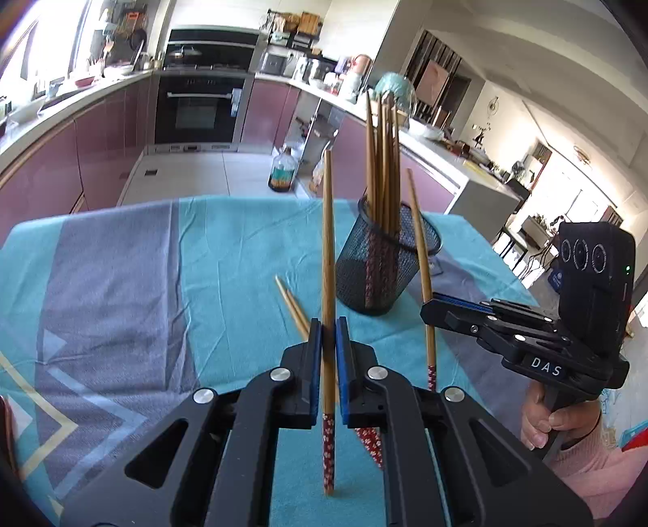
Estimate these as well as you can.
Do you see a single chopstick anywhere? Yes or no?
yes
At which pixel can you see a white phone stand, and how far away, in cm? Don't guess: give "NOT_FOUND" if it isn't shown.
NOT_FOUND
